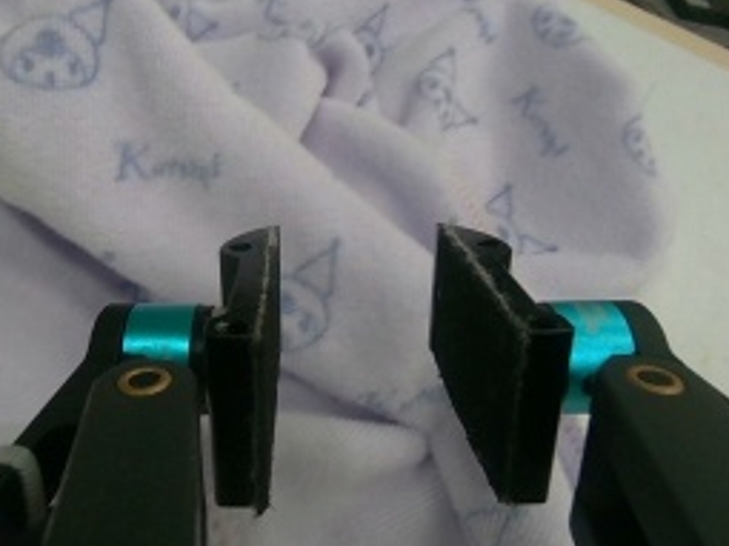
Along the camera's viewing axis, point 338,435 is 16.1 centimeters out.
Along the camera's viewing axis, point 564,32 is 22.1 centimeters out.
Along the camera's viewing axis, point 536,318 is 7.8 centimeters out.
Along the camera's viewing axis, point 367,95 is 21.2 centimeters out.
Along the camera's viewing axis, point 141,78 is 14.8 centimeters out.
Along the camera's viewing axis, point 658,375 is 7.4 centimeters out.
